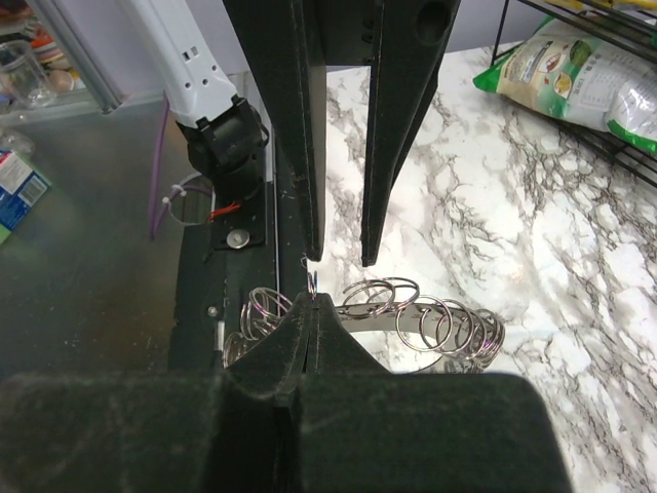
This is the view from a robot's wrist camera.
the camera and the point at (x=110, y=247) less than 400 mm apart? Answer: No.
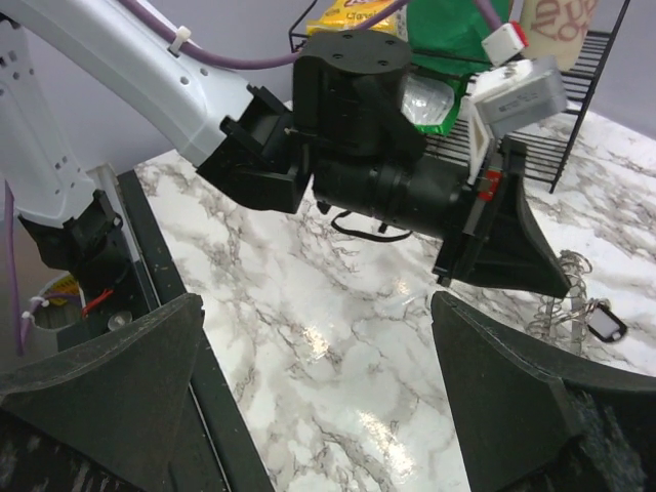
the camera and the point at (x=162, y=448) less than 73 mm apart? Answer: No.
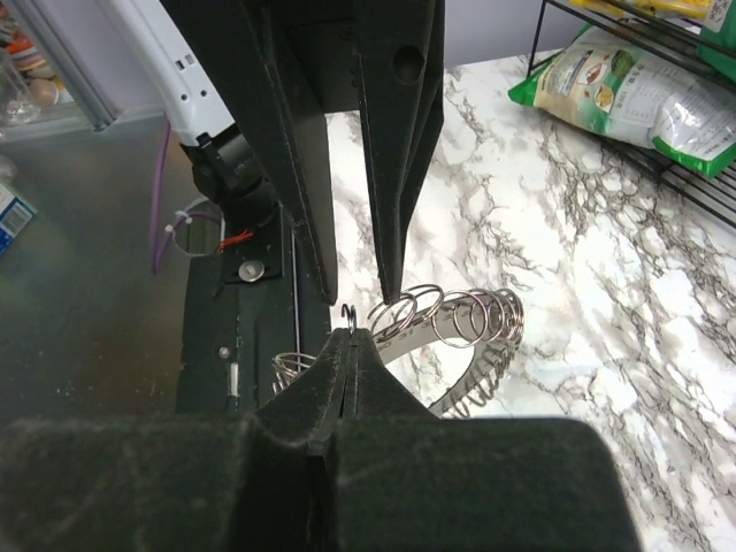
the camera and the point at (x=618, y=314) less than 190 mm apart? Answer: No.
